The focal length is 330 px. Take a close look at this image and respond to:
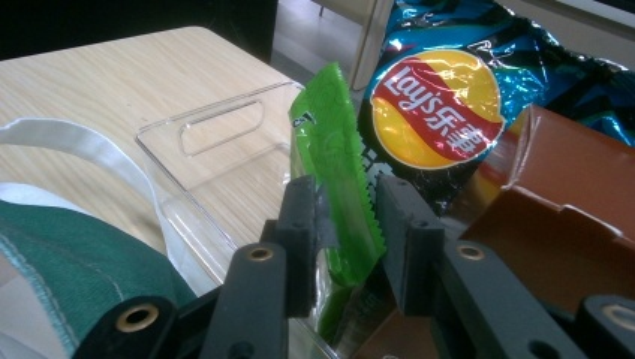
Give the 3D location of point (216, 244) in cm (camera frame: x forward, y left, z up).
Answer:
(26.2, 8.1, -5.2)

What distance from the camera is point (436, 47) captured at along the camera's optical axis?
0.516ft

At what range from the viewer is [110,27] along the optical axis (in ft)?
3.435

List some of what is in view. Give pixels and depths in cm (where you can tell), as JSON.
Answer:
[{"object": "clear tray", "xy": [225, 118]}, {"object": "blue chip bag", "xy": [442, 96], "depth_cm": 15.2}, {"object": "brown box", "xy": [568, 202], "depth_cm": 6.3}, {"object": "green packet", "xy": [337, 150], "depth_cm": 11.6}]

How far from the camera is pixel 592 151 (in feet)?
0.256

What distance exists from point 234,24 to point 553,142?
4.838ft

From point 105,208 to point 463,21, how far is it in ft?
0.939

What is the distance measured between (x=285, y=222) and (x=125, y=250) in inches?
3.81

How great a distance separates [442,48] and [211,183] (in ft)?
0.747

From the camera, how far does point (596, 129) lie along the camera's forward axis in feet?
0.347

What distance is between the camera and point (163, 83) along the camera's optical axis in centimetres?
40.4

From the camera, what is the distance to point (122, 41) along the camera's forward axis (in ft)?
1.487

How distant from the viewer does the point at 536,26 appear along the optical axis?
0.130 m

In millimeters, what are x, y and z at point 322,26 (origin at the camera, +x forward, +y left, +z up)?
(2233, -38, 1063)

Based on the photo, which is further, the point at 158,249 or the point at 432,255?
the point at 158,249

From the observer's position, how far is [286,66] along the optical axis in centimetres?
175.5

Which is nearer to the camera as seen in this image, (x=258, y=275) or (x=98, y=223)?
(x=258, y=275)

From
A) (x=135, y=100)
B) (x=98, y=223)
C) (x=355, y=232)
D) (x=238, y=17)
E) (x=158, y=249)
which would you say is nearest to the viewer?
(x=355, y=232)
